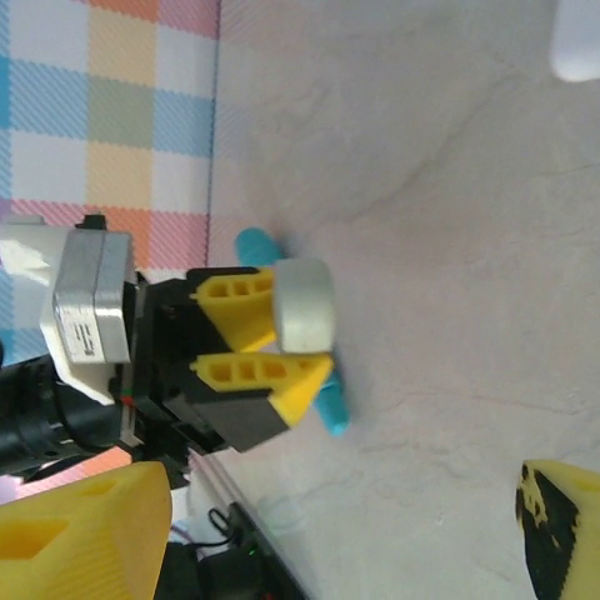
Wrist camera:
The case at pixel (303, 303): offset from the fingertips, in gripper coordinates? 16 millimetres left; 25 millimetres down; 129 millimetres forward
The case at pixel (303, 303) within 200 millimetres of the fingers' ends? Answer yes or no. Yes
